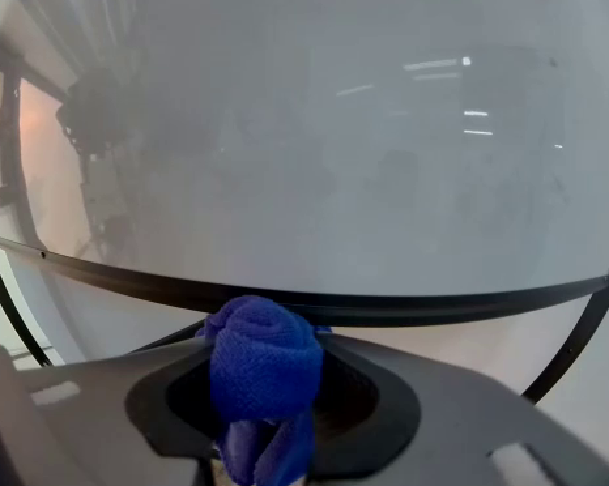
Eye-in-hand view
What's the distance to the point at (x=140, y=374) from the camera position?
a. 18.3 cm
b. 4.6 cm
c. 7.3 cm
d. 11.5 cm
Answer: b
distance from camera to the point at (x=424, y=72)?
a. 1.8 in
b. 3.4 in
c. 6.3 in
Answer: b
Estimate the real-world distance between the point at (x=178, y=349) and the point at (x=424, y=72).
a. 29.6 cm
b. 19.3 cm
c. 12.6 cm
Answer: b
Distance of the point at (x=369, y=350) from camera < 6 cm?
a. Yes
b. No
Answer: b
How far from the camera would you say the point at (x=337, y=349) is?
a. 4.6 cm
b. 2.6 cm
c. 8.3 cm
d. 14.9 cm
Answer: c
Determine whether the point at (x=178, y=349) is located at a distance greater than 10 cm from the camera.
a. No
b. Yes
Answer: a
